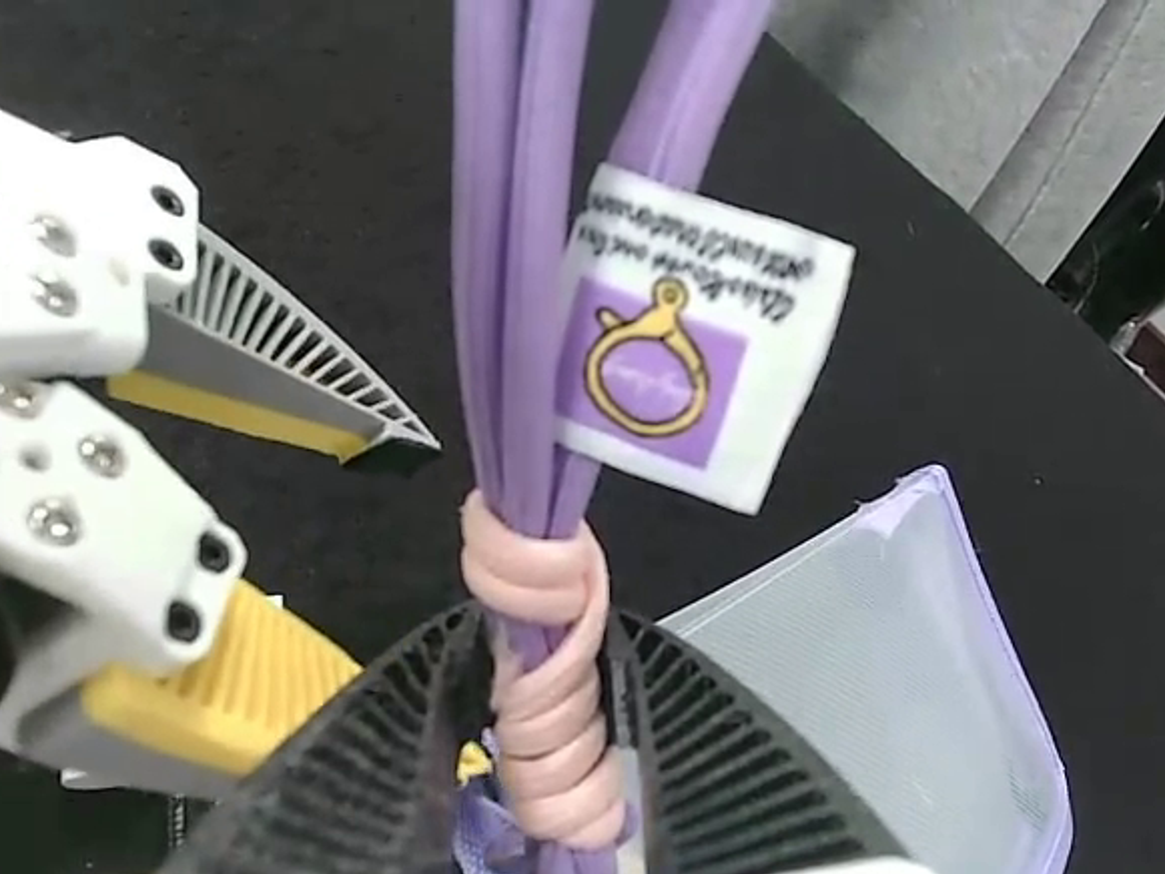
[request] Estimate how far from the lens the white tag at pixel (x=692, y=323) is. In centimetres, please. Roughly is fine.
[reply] 9
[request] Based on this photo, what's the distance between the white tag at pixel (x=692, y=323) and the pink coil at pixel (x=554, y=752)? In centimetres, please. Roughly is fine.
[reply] 6
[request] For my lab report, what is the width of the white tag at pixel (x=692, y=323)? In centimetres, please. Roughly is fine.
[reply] 3
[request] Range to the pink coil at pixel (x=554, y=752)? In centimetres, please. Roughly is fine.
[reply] 12
